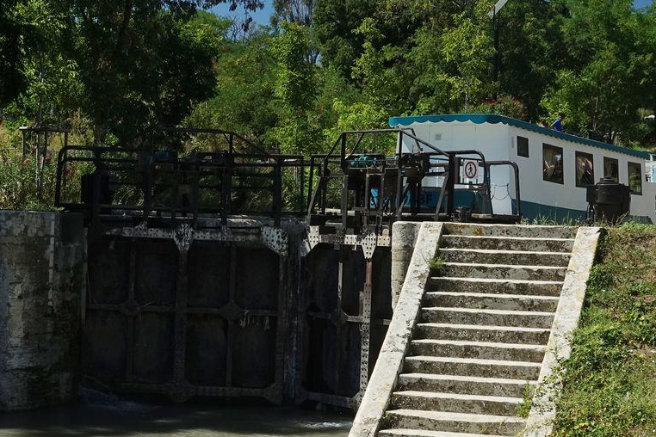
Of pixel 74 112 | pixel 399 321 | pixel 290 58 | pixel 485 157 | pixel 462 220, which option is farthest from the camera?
pixel 290 58

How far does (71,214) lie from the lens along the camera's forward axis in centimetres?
1870

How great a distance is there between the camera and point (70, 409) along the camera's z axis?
59.7 feet

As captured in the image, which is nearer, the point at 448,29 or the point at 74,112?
the point at 74,112

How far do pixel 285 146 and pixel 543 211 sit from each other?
13698 millimetres

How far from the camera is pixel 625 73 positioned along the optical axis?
143ft

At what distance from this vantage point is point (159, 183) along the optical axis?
858 inches

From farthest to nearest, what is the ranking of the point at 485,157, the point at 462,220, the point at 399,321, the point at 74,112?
the point at 74,112 > the point at 485,157 > the point at 462,220 > the point at 399,321

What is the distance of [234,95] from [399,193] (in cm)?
2845

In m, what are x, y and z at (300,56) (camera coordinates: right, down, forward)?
(-0.81, -4.72, 35.81)

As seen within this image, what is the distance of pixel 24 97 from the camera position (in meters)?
27.2

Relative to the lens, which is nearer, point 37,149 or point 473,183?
point 473,183

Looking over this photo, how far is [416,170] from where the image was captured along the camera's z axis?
17.8 m

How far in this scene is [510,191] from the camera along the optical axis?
73.5ft

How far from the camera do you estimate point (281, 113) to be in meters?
39.1

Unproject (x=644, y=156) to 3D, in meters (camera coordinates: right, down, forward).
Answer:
(7.02, -1.35, 27.59)

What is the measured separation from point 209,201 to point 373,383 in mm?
9640

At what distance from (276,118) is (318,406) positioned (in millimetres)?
27024

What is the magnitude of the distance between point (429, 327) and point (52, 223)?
298 inches

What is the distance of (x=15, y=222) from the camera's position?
58.8ft

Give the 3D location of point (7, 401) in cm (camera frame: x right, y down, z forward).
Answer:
(-478, 272, 1769)

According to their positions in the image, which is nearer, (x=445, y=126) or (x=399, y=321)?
(x=399, y=321)

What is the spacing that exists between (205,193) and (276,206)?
7.73m
